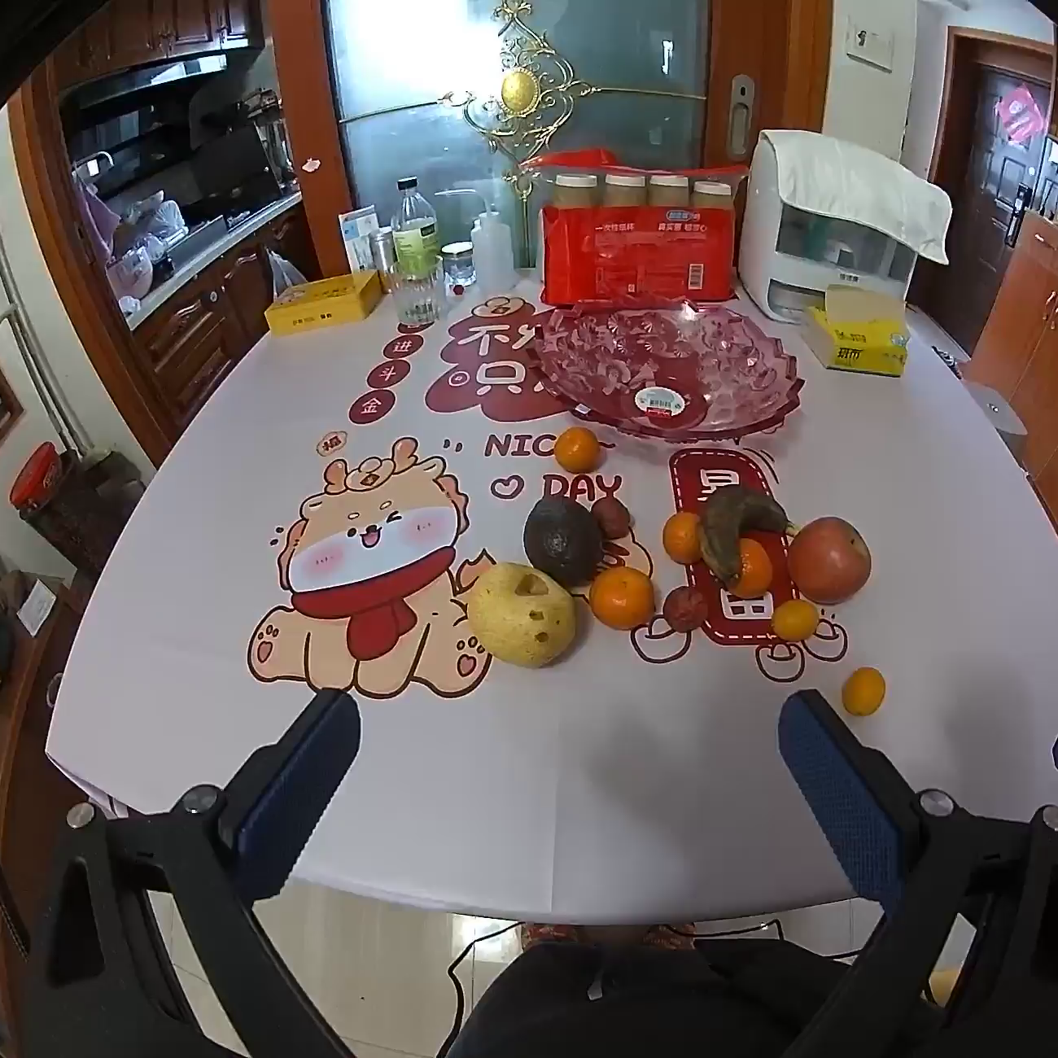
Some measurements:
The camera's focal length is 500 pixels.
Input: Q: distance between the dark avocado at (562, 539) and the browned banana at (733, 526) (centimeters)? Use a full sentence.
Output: Between the dark avocado at (562, 539) and the browned banana at (733, 526), the distance is 12.3 cm.
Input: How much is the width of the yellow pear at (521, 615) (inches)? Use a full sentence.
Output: The width across the yellow pear at (521, 615) works out to 3.0 in.
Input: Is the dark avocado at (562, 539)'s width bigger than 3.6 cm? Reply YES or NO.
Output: YES
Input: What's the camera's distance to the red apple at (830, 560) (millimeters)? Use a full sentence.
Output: The red apple at (830, 560) has a depth from the camera of 334 mm.
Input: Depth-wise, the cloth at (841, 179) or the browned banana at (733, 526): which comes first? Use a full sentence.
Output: Between the browned banana at (733, 526) and the cloth at (841, 179), the nearer to the camera turns out to be the browned banana.
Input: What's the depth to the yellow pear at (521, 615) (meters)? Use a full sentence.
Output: Seen from the camera, the yellow pear at (521, 615) lies at a depth of 0.304 m.
